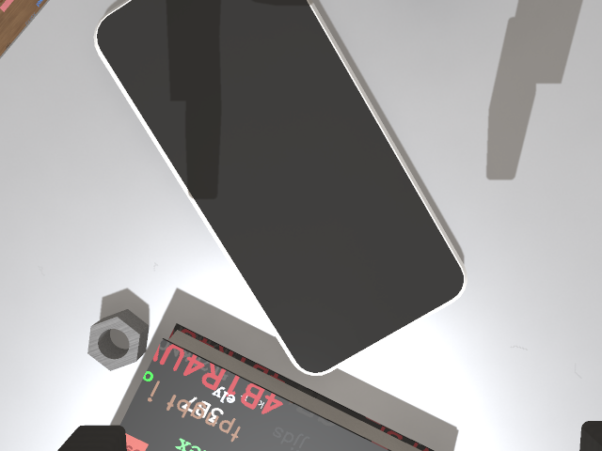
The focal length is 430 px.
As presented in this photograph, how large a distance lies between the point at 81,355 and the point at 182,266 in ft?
0.188

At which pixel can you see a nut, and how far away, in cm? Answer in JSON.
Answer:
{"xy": [109, 349], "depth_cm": 17.3}

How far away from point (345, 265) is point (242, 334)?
0.170ft

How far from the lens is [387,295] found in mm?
166

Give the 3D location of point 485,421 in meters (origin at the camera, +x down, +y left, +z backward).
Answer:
(0.081, -0.077, -0.179)

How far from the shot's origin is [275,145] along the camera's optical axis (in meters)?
0.160

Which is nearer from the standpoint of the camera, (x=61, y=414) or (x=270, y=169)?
(x=270, y=169)

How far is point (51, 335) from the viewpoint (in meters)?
0.178

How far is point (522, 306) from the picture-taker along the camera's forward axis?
6.83 inches

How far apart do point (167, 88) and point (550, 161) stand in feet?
0.485

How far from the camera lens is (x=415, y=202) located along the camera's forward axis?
161 mm

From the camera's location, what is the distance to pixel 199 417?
162 mm

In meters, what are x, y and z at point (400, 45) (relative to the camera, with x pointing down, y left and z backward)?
(-0.068, -0.037, -0.163)

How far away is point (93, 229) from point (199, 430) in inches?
3.49

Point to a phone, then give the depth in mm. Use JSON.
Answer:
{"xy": [285, 168], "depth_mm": 161}

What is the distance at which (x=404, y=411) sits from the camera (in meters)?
0.179

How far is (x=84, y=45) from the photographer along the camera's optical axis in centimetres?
16.5

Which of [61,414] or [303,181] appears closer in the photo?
[303,181]
